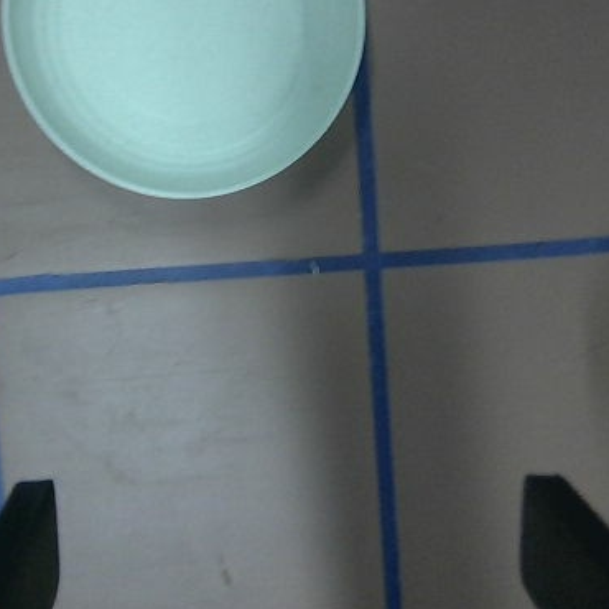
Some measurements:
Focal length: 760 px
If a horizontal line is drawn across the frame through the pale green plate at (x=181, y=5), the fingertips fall below it.
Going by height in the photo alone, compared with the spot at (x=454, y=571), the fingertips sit higher.
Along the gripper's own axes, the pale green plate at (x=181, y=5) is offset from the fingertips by 1 inch to the left, 6 inches up and 12 inches forward.
